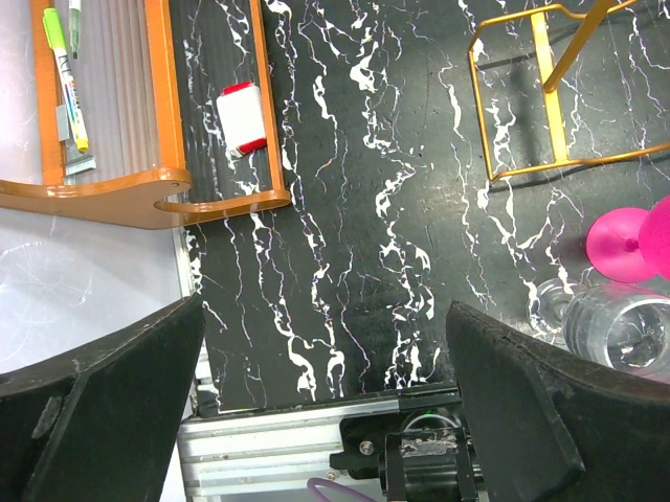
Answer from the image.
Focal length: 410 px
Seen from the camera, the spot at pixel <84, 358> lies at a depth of 88 millimetres.
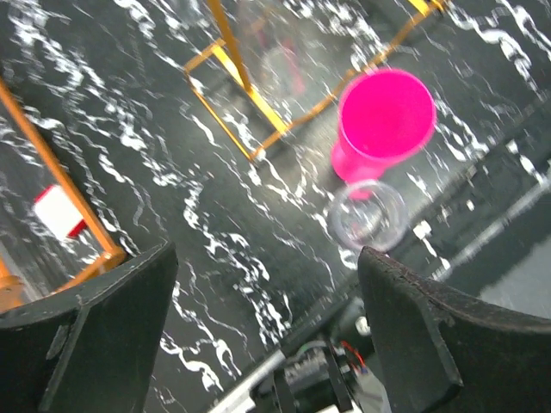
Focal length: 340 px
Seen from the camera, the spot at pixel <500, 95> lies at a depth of 444 millimetres.
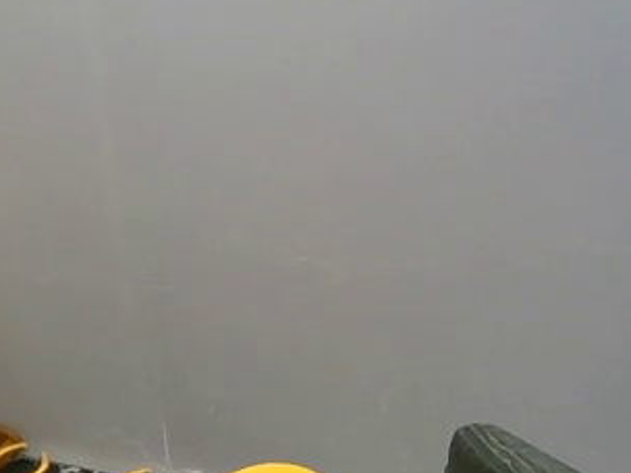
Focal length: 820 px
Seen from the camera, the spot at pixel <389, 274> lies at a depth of 771 millimetres.
